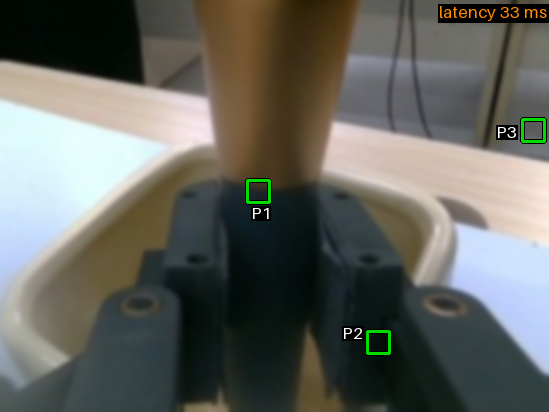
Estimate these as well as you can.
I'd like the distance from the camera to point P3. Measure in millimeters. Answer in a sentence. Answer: I'd say 1397mm.
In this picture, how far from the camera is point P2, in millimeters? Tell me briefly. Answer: About 78mm from the camera.
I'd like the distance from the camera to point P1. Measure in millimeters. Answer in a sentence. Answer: It's 81mm away.
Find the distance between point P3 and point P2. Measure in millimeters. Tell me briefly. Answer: 1486mm
